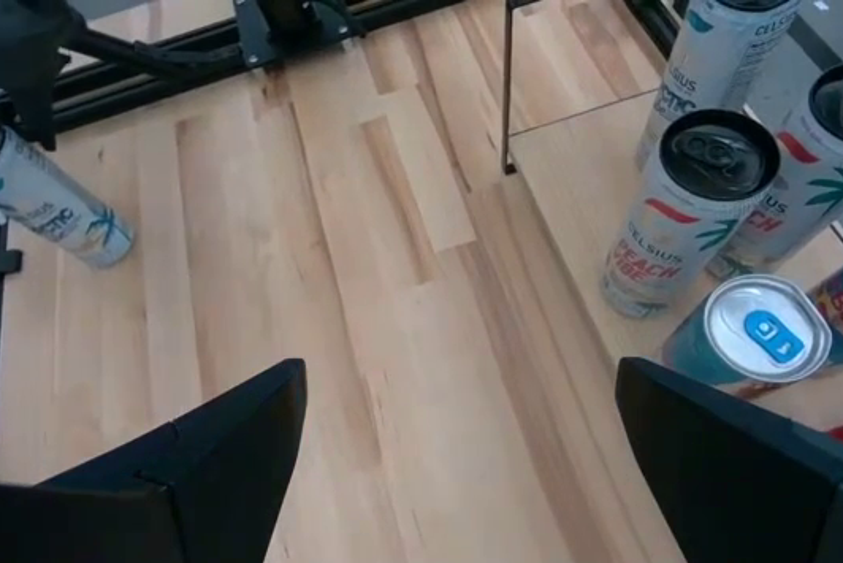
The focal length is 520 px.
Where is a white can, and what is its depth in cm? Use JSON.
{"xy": [734, 29], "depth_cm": 29.2}
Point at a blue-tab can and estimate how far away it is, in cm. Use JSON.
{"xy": [751, 338], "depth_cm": 23.4}
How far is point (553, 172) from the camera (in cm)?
44.1
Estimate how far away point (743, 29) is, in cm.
29.0
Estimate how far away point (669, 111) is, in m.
0.363
